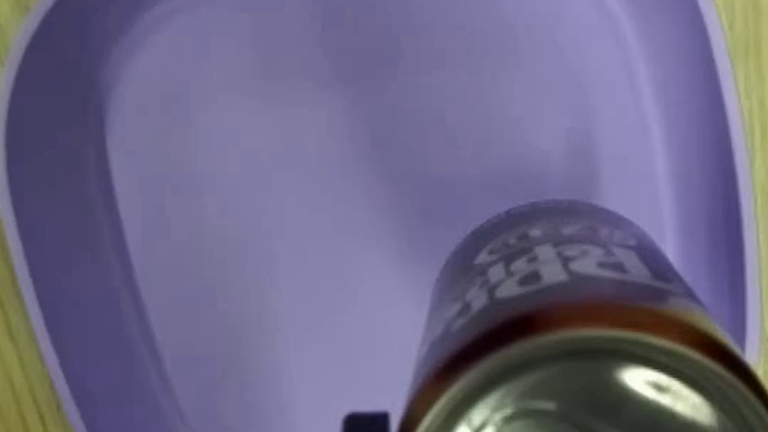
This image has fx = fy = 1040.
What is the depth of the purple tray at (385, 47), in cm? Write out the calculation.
Physical size: about 18.4 cm
Edges: (27, 304), (719, 31)
Size in the image = sqrt((719 - 27)^2 + (304 - 31)^2) = 744 px
Depth = focal length * physical size / size in the image = 1040 * 18.4 / 744 = 25.7 cm
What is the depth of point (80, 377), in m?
0.285
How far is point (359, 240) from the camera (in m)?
0.294
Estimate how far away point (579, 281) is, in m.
0.153
